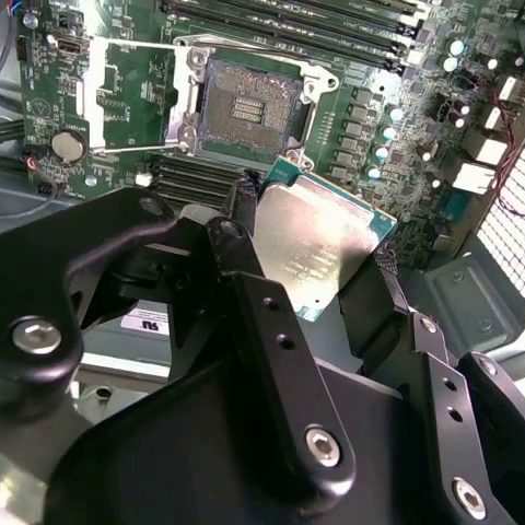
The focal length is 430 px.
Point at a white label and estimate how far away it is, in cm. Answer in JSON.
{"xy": [141, 319], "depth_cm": 23.2}
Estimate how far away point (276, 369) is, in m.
0.072
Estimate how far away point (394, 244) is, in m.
0.335
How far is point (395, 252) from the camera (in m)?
0.338
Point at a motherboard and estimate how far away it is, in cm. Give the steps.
Position in the image: (167, 97)
Opposite edges: (26, 133), (465, 133)
Span in the image = 465 - 26 = 439 px
Physical span: about 29.3 cm
Depth = focal length * physical span / span in the image = 430 * 29.3 / 439 = 28.7 cm
